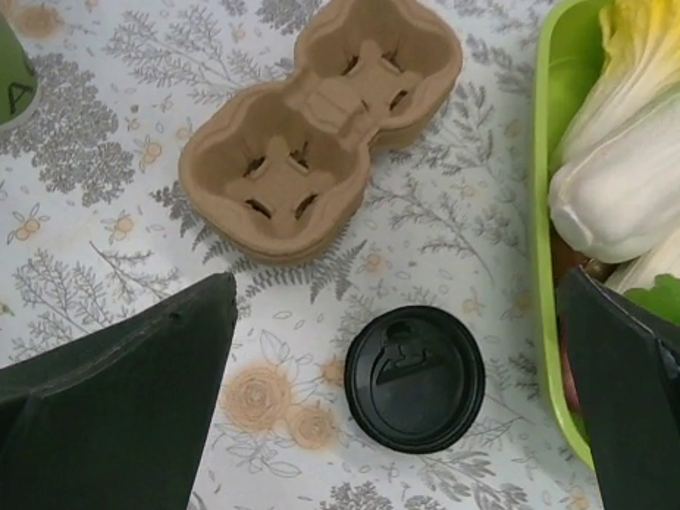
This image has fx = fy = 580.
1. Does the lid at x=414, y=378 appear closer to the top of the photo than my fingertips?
no
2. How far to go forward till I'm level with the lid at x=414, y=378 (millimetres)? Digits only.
78
